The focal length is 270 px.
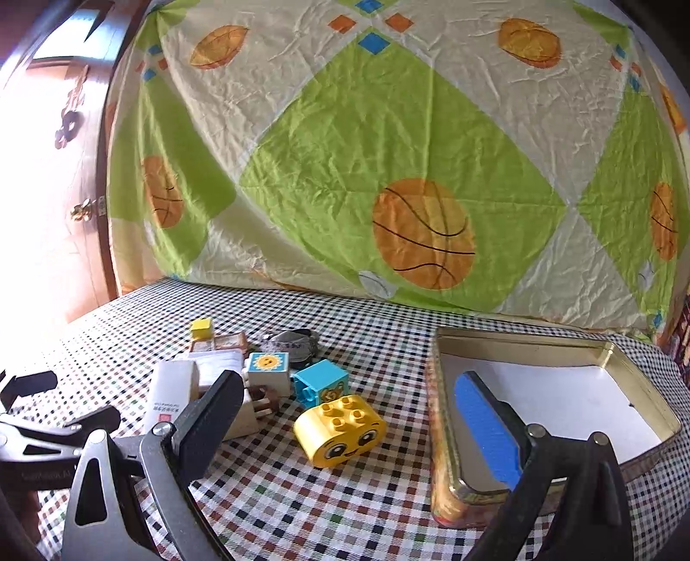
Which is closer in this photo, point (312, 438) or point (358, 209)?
point (312, 438)

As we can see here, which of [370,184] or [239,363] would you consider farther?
[370,184]

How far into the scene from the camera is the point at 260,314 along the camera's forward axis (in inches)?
15.47

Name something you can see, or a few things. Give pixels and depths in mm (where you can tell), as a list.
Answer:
- small yellow cube [201,329]: 287 mm
- sun-face block [268,371]: 224 mm
- turquoise brick [321,382]: 214 mm
- open metal tin [647,388]

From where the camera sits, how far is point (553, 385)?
0.231 metres

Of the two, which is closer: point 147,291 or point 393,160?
point 393,160

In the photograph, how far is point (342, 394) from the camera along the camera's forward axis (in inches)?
9.03

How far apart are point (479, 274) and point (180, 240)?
1.781 feet

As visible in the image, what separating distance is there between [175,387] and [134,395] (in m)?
0.097

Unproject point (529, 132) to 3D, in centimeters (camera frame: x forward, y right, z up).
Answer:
(26.3, 26.6, 24.2)

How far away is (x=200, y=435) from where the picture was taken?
0.225 feet

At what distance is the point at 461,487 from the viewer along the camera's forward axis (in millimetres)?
105

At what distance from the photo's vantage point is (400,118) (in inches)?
11.92

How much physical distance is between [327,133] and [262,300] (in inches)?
11.50

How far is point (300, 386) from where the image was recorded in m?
0.227

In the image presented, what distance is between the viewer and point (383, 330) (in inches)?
14.40

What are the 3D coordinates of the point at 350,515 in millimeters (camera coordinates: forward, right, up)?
(127, 2, -140)
